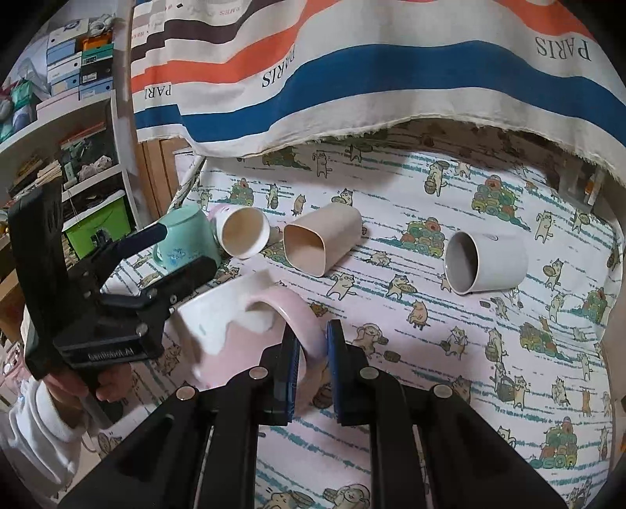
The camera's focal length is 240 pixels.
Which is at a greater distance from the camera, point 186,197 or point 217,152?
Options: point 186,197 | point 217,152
point 186,197
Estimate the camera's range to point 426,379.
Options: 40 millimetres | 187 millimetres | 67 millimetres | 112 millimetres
187 millimetres
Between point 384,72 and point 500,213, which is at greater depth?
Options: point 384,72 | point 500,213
point 500,213
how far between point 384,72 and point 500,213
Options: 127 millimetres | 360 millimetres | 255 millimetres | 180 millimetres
255 millimetres
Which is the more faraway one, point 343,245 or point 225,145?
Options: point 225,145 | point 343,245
point 225,145
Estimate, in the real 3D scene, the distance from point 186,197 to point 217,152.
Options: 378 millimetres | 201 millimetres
201 millimetres
